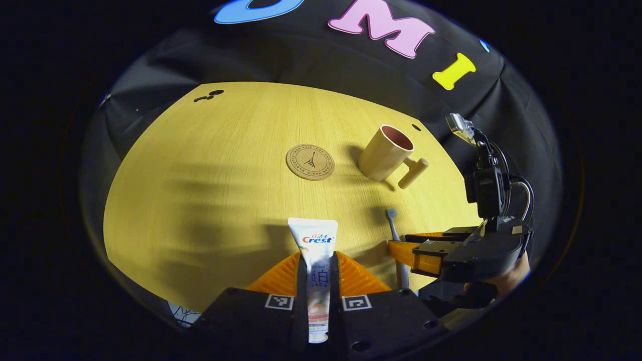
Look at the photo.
The toothbrush lies at roughly 19.9 cm from the camera.
From the image, the width of the round cork coaster is estimated at 8.9 cm.
Between the beige cup at pixel [388, 149] and the white toothpaste tube at pixel [313, 231], the distance is 20.0 cm.
The distance from the camera to the white toothpaste tube is 11.9 cm.
